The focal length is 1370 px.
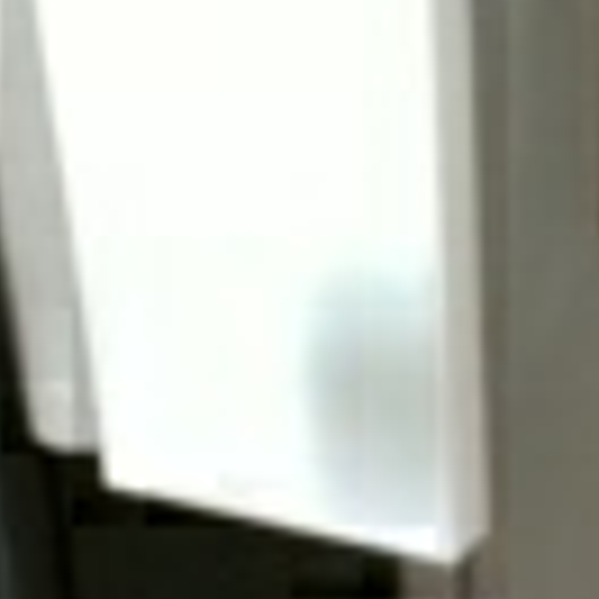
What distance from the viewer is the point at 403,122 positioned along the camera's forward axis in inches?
3.13

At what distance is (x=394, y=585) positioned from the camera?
0.477 ft

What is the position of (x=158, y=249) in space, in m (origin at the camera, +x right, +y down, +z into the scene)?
(-0.009, -0.003, 0.094)

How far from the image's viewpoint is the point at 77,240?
3.86 inches

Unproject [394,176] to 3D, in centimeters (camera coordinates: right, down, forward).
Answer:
(0.6, -0.7, 8.1)

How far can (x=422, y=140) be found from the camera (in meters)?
0.08

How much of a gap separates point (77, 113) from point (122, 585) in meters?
0.05

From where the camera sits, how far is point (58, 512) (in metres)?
0.12

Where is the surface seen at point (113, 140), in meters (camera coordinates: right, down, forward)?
(-0.012, -0.011, 0.093)

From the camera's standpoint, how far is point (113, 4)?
0.296 ft

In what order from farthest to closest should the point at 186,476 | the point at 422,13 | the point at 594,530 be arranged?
the point at 594,530 > the point at 186,476 > the point at 422,13

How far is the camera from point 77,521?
0.386ft

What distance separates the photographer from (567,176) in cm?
15.0

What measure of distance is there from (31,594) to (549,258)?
0.220 ft

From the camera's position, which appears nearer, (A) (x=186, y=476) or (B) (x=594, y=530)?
(A) (x=186, y=476)

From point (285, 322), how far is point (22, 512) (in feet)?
0.12

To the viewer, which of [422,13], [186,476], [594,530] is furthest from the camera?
[594,530]

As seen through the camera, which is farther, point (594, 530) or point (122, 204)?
point (594, 530)

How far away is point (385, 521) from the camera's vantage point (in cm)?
8.8

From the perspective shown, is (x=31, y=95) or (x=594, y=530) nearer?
(x=31, y=95)
